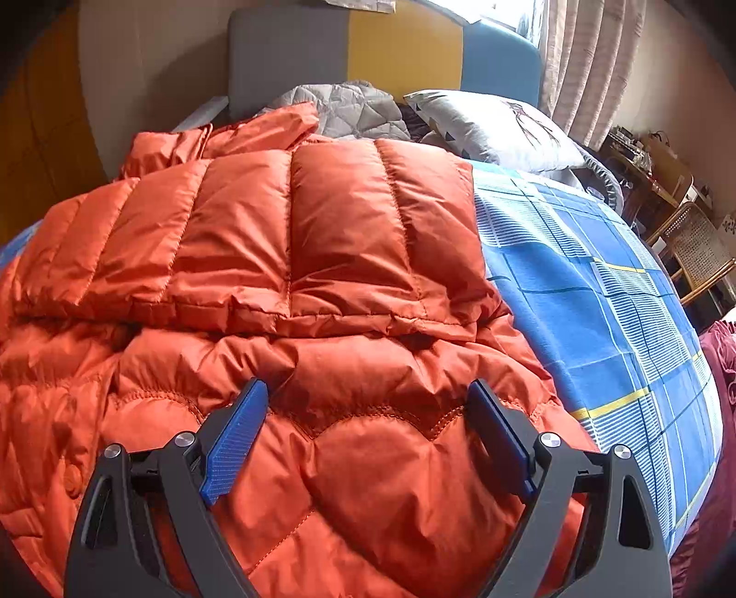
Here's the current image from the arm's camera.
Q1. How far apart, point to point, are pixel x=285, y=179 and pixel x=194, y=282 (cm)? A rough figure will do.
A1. Approximately 9 cm.

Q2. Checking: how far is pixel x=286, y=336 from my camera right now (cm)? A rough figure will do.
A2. I'd estimate 13 cm.

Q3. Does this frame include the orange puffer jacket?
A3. Yes.

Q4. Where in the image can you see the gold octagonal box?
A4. I don't see any gold octagonal box in this image.

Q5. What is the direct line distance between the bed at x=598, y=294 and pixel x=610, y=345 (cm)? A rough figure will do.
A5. I get 6 cm.

